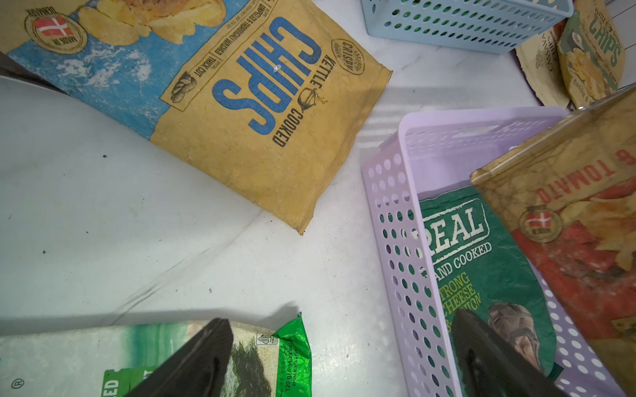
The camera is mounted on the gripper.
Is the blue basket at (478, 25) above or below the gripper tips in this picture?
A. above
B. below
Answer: A. above
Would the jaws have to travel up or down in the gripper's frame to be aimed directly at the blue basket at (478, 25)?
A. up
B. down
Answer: A. up
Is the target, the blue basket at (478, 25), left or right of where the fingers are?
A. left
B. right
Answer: B. right
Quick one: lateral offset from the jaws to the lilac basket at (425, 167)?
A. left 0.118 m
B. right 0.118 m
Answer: B. right 0.118 m
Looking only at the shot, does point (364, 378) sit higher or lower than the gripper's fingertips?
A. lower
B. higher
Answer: A. lower
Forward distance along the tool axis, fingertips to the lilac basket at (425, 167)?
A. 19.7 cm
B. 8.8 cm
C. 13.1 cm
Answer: A. 19.7 cm
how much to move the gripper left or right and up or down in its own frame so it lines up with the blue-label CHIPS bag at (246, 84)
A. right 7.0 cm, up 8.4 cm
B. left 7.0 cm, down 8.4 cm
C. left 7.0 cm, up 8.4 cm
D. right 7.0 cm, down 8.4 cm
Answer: C. left 7.0 cm, up 8.4 cm
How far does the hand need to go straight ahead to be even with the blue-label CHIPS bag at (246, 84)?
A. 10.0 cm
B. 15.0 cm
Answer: B. 15.0 cm
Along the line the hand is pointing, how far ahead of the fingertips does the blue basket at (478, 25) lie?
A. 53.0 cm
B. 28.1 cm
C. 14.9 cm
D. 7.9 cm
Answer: B. 28.1 cm
